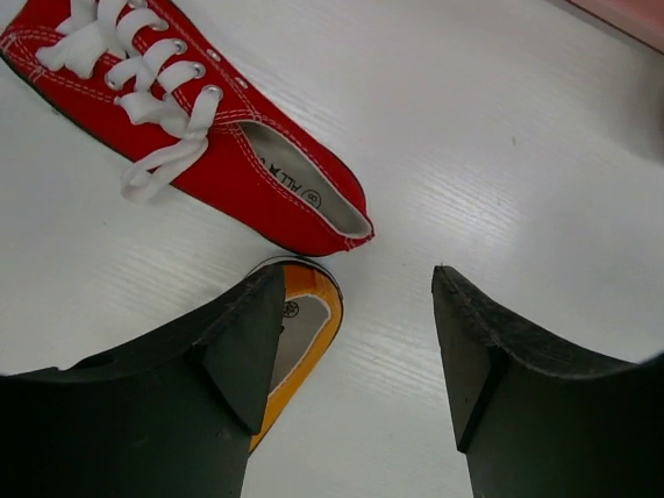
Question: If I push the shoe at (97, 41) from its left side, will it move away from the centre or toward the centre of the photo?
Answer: toward the centre

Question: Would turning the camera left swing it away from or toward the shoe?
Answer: toward

